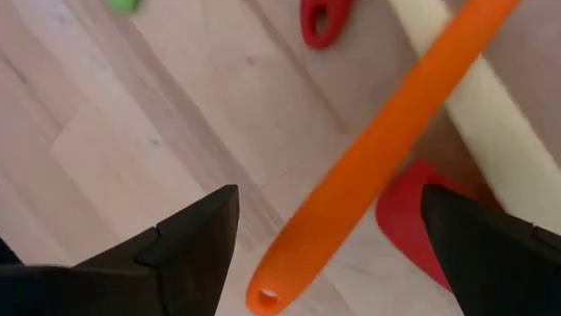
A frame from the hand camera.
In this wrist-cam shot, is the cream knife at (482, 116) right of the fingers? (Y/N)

Y

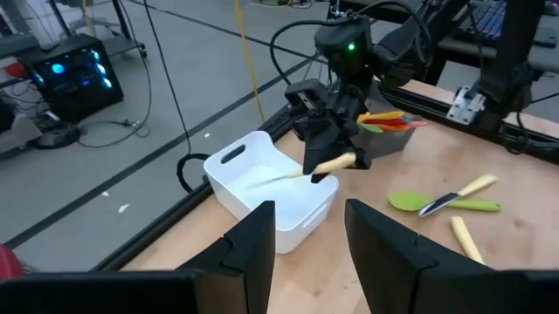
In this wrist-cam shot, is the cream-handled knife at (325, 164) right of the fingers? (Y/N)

Y

